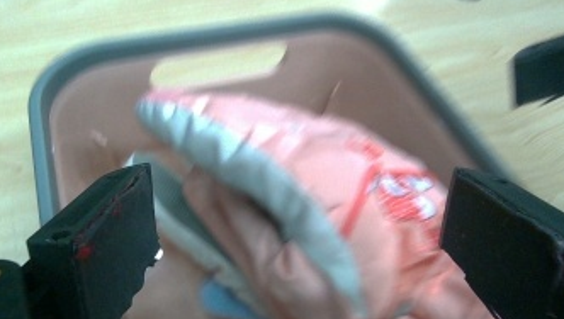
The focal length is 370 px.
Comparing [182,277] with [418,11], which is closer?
[182,277]

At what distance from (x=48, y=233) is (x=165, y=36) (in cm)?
15.1

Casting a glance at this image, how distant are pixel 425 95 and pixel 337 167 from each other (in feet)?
0.339

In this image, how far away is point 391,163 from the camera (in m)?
0.137

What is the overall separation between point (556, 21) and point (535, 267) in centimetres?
51.3

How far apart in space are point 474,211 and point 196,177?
11.1cm

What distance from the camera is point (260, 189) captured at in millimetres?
110

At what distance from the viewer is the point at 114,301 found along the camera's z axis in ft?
0.228

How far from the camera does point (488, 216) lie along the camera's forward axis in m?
0.080

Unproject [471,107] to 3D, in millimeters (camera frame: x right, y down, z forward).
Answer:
(168, -46, 338)

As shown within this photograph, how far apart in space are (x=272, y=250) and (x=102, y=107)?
13.0 cm

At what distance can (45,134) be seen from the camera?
0.148 metres

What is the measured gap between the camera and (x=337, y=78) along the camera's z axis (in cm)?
25.5

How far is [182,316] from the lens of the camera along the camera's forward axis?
0.627 ft

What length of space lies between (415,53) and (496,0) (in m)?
0.178

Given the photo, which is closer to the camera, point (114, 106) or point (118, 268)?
point (118, 268)

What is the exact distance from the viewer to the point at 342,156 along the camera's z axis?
132 mm

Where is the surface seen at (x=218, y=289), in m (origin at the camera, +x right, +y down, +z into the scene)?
(-0.033, 0.067, 0.185)

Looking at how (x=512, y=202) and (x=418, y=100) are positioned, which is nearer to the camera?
(x=512, y=202)

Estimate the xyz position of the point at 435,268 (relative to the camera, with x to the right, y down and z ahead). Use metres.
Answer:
(0.044, 0.032, 0.107)

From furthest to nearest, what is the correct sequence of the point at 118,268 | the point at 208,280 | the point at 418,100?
1. the point at 418,100
2. the point at 208,280
3. the point at 118,268

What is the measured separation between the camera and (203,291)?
0.608 feet

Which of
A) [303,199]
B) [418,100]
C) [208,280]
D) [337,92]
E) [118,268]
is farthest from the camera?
[337,92]
